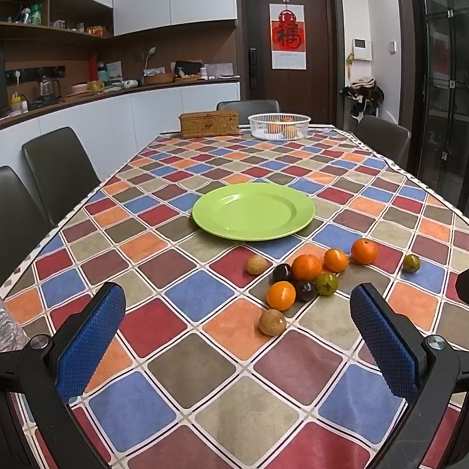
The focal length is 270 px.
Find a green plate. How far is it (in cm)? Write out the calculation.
Pixel: (244, 212)
Endpoints: (192, 211), (314, 211)
Span in pixels = 314 - 192 = 122 px
Actual span ≈ 21.7 cm
Depth = focal length * actual span / span in pixels = 270 * 21.7 / 122 = 48.0 cm
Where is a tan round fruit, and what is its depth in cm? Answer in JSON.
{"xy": [271, 323], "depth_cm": 25.9}
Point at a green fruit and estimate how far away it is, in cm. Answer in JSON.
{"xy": [326, 282], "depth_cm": 30.6}
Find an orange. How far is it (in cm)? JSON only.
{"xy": [281, 294], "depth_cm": 29.2}
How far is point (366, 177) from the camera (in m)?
0.664
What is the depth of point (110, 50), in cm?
204.3
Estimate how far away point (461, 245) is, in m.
0.369
